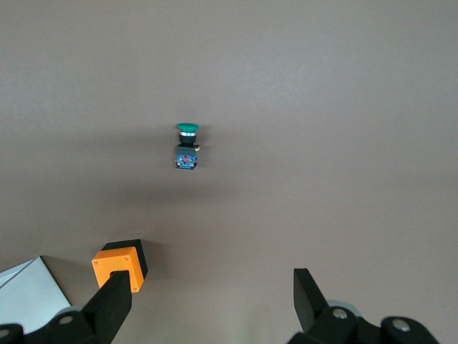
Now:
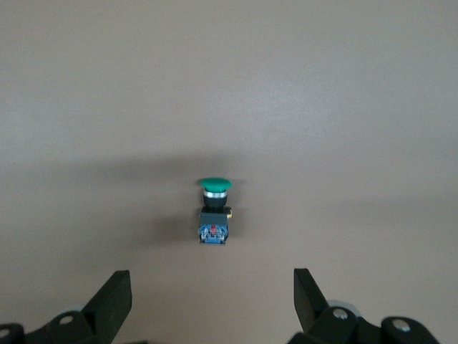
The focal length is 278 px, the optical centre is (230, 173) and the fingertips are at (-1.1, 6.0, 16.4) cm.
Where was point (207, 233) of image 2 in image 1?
[181, 161]
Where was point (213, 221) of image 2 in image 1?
[186, 152]
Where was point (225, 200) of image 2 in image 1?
[195, 138]
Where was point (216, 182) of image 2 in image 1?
[188, 125]
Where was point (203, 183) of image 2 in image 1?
[180, 126]
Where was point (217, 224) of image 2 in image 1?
[188, 155]
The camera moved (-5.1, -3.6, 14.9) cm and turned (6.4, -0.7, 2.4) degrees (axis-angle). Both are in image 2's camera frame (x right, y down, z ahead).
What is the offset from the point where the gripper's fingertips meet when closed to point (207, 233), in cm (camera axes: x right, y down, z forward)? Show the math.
Same point in image 1: (181, 161)
Lens distortion: small
Without the rotation = (181, 161) rotated by (-6.4, 0.7, -2.4) degrees = (185, 194)
Disparity in y = 194 − 233 = -39 px
Pixels from centre = 194 − 173 = 21 px
Depth = (focal length × move down − pixels from centre × move ahead) / disparity = (278 × (-3.6) − 21 × 14.9) / (-39) = (-1000.8 − 312.9) / (-39) = -1313.7 / (-39) = 33.7 cm
Right of the camera ≈ -2.8 cm
Down from the camera ≈ 7.4 cm
Offset = (right, down, depth) − fingertips = (-2.8, 7.4, 33.7) − (-1.1, 6.0, 16.4) = (-1.7, 1.4, 17.3) cm
If I closed now, would that point be between the fingertips? no
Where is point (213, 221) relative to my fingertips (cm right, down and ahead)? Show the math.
Same point in image 1: (186, 152)
Lens distortion: small
Without the rotation = (186, 152) rotated by (-6.4, 0.7, -2.4) degrees = (189, 185)
Disparity in y = 185 − 221 = -36 px
Pixels from centre = 185 − 173 = 12 px
Depth = (focal length × move down − pixels from centre × move ahead) / disparity = (278 × (-3.6) − 12 × 14.9) / (-36) = (-1000.8 − 178.8) / (-36) = -1179.6 / (-36) = 32.8 cm
Right of the camera = (x − centre x) × depth / focal length = (213 − 230) × 32.8 / 278 = -2.0 cm
Down from the camera = (y − centre y) × depth / focal length = (221 − 173) × 32.8 / 278 = 5.7 cm
Offset = (right, down, depth) − fingertips = (-2.0, 5.7, 32.8) − (-1.1, 6.0, 16.4) = (-0.9, -0.3, 16.4) cm
If I closed now, would that point be between the fingertips? no
